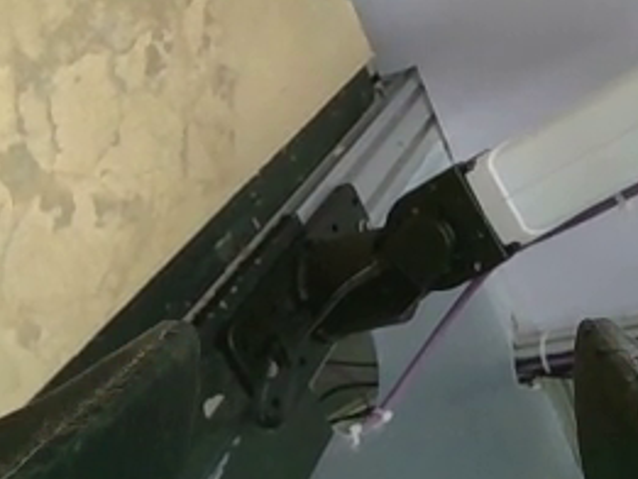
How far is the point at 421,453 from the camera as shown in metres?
0.718

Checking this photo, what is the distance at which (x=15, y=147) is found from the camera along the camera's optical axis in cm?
45.9

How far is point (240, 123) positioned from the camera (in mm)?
619

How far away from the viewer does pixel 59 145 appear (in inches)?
18.96

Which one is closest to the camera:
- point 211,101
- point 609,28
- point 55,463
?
point 55,463

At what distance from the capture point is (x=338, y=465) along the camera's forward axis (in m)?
0.621

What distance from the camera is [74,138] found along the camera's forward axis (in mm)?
493

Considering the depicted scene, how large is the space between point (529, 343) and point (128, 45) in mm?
533

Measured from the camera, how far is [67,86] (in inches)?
19.46

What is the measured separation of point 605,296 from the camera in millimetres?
890

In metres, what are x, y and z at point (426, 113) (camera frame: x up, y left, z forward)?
(0.116, -0.099, 0.860)

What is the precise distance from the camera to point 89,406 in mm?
109

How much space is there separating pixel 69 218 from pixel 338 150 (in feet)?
0.925

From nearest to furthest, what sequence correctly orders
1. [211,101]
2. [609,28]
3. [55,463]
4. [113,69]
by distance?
[55,463], [113,69], [211,101], [609,28]

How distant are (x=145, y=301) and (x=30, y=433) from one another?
0.420 meters

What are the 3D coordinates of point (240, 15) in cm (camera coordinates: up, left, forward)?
(15.1, 5.1, 64.3)

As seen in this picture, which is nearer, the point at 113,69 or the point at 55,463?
the point at 55,463

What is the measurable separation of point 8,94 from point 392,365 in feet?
1.170

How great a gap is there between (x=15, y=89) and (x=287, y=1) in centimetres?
28.2

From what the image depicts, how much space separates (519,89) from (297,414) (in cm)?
37.9

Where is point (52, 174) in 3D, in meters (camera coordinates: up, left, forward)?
(0.032, 0.127, 0.475)

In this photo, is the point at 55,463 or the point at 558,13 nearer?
the point at 55,463
